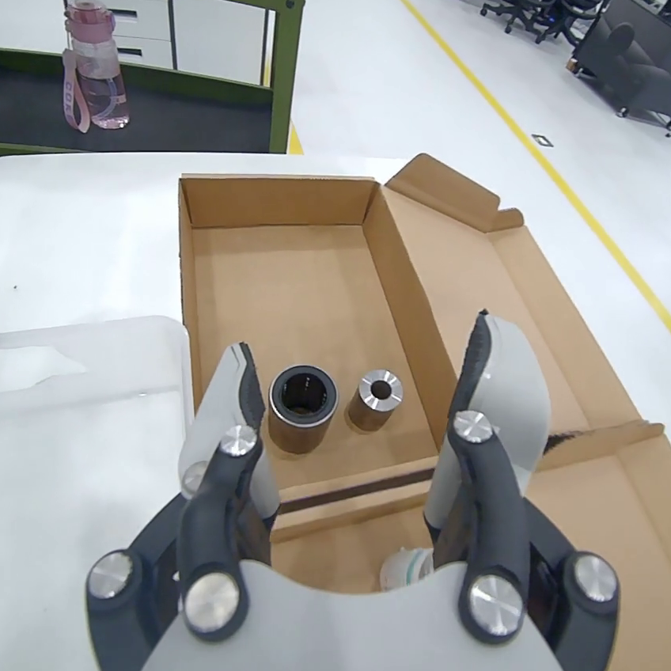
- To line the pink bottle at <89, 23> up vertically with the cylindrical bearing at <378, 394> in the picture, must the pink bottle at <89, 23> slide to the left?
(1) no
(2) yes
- 1
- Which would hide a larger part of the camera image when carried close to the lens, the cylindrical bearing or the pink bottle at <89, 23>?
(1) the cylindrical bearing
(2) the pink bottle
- 2
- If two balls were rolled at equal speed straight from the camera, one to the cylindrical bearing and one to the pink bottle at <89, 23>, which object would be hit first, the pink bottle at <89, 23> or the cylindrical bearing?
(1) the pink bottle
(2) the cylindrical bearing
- 2
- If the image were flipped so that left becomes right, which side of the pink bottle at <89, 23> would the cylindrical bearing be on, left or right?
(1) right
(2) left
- 2
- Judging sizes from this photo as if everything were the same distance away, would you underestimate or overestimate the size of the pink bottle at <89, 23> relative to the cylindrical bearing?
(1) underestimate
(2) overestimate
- 1
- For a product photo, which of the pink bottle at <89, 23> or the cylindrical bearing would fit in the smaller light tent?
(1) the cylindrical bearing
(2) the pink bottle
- 1
